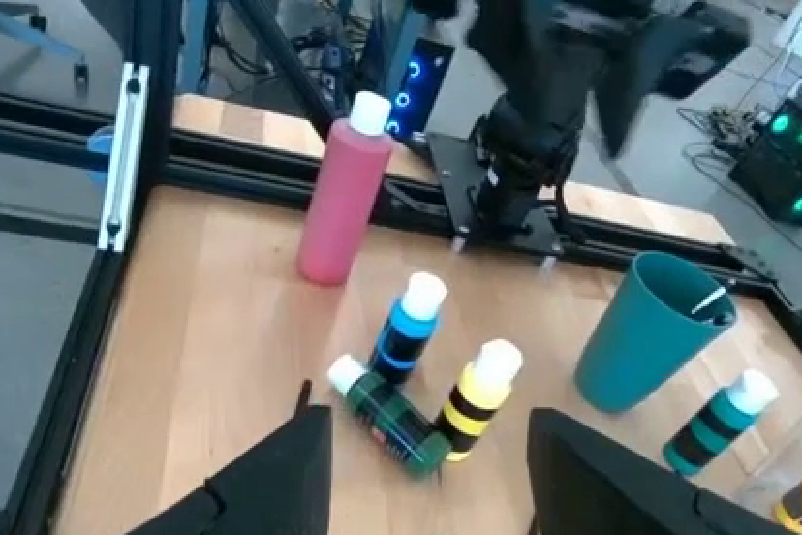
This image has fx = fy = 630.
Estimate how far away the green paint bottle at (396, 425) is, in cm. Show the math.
Actual span: about 10.3 cm
Endpoints: (334, 362), (438, 467)
Apparent span = sqrt((438 - 334)^2 + (467 - 362)^2) = 148 px
Distance = focal length * actual span / apparent span = 630 * 10.3 / 148 = 43.8 cm
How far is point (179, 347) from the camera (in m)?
0.454
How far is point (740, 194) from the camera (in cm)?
342.1
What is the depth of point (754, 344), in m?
0.695
